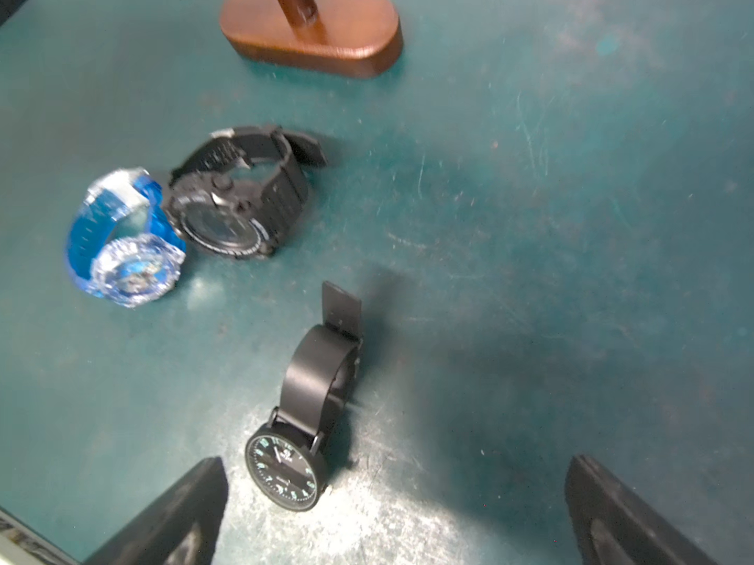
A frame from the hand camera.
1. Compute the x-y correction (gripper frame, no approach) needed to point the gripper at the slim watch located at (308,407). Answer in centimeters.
left by 3.6 cm and down by 2.4 cm
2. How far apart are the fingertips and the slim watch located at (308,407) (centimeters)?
6.4 cm
